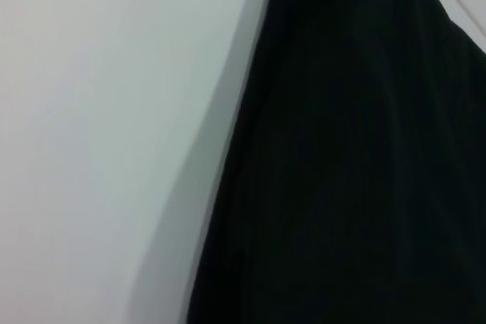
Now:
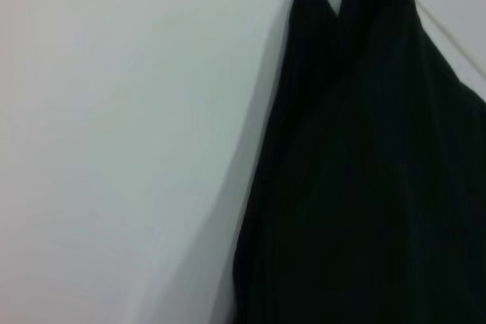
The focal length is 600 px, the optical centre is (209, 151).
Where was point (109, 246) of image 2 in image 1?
[94, 163]
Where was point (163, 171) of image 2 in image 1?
[149, 91]
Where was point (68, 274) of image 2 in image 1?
[52, 187]
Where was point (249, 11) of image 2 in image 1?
out of view
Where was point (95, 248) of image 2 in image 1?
[80, 164]
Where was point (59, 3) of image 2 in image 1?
out of view
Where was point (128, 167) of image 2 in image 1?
[113, 85]
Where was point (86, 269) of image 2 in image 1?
[71, 184]
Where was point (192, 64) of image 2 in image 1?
out of view
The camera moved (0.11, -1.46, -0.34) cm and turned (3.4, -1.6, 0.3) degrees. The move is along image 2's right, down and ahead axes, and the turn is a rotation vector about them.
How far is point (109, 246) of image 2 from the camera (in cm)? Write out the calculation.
In image 1: (94, 163)
Lens distortion: small
With the camera's turn undone = (94, 163) rotated by (-3.4, 1.6, -0.3) degrees = (111, 199)
Parallax in y = 199 − 246 = -47 px
Pixels from centre = 199 − 151 = 48 px
Depth = (focal length × move down − pixels from centre × move ahead) / parallax = (600 × (-1.46) − 48 × (-0.34)) / (-47) = (-876 − (-16.32)) / (-47) = -859.68 / (-47) = 18.3 cm
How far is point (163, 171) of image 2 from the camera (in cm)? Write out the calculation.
In image 1: (149, 91)
Lens distortion: small
With the camera's turn undone = (149, 91) rotated by (-3.4, 1.6, -0.3) degrees = (166, 127)
Parallax in y = 127 − 171 = -44 px
Pixels from centre = 127 − 151 = -24 px
Depth = (focal length × move down − pixels from centre × move ahead) / parallax = (600 × (-1.46) − (-24) × (-0.34)) / (-44) = (-876 − 8.16) / (-44) = -884.16 / (-44) = 20.1 cm
